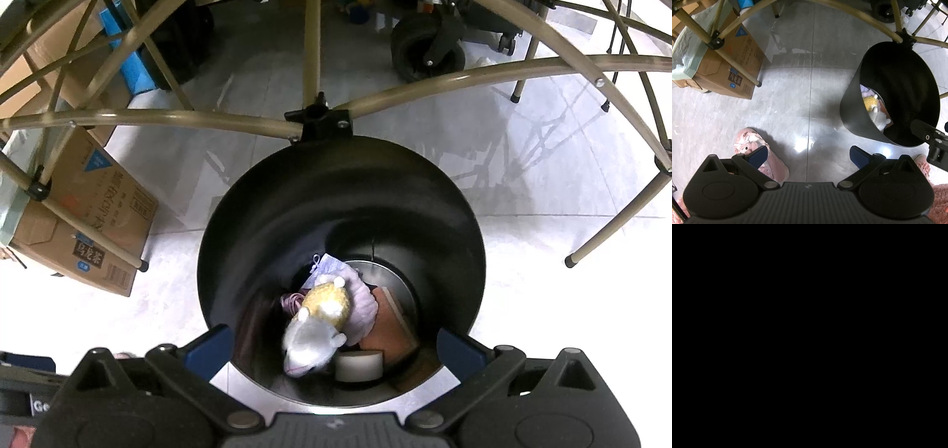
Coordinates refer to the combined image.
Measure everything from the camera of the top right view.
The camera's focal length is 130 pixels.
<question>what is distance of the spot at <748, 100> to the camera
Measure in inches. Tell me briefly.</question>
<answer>The spot at <748, 100> sits 19.7 inches from the camera.</answer>
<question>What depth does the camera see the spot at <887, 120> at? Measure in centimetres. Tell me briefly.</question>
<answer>The spot at <887, 120> is at a depth of 26.1 centimetres.</answer>
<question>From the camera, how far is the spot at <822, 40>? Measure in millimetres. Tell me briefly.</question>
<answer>The depth of the spot at <822, 40> is 505 millimetres.</answer>
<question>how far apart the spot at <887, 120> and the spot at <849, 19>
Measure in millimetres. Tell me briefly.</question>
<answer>The Euclidean distance from the spot at <887, 120> to the spot at <849, 19> measures 572 millimetres.</answer>
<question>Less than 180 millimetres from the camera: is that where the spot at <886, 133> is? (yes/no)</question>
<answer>No.</answer>
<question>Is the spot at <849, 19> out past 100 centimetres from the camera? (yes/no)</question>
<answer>No.</answer>
